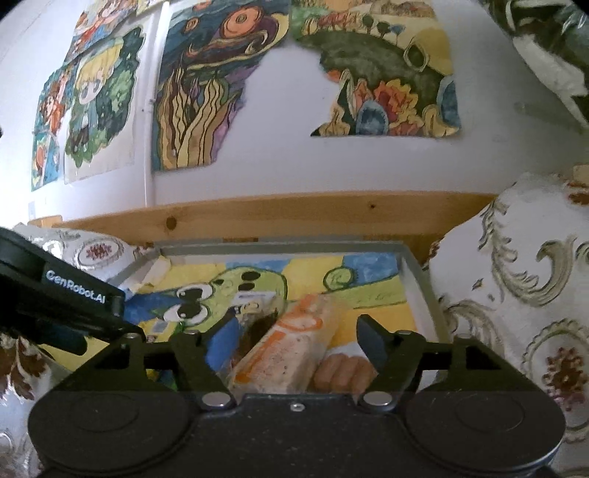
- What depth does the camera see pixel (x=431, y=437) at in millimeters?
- 40 mm
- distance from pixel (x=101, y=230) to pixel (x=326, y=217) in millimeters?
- 387 mm
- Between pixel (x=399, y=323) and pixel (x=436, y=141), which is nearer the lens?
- pixel (x=399, y=323)
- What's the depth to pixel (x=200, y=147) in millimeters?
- 415 mm
